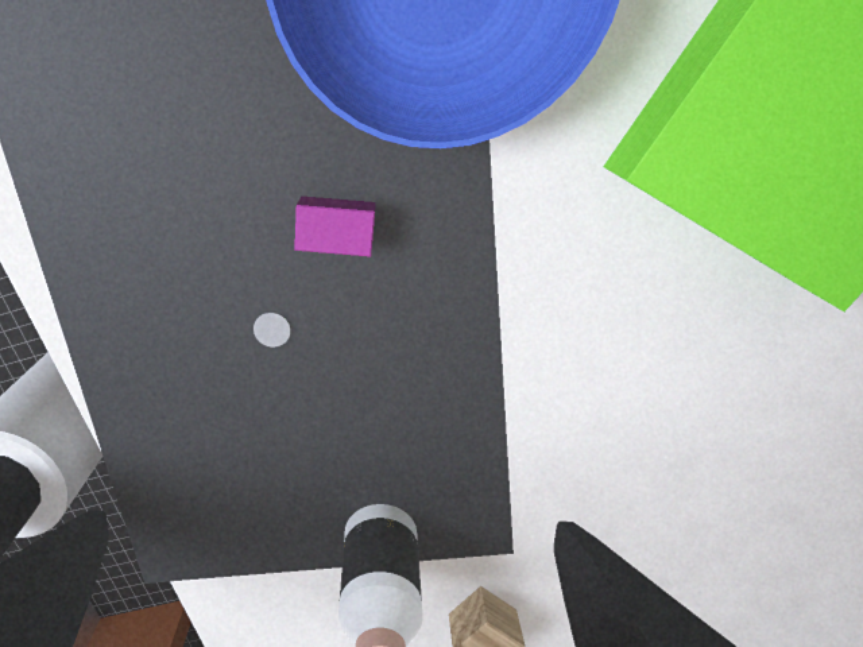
alignment move for the cube at pixel column 484, row 622? Use cm.
right: 9.2, down: 28.8
to reach the box at pixel column 796, row 136 the gripper should move how much each direction in its frame
Use cm.
right: 22.1, up: 4.7, forward: 24.5
For this frame, decide whether the end effector is aligned with the block at pixel column 335, row 225 to within 2.6 cm. Reply YES or NO.
YES
Tell me the sideways offset of the bottle relative to the end effector. Use cm.
right: 1.7
Verify: TCP axis passes within 4 cm of the coin. Reply YES or NO.
NO
Lining up with the point at column 294, row 578 — what's the left/right and up/down move for the gripper? Use cm.
left: 4.6, down: 28.4
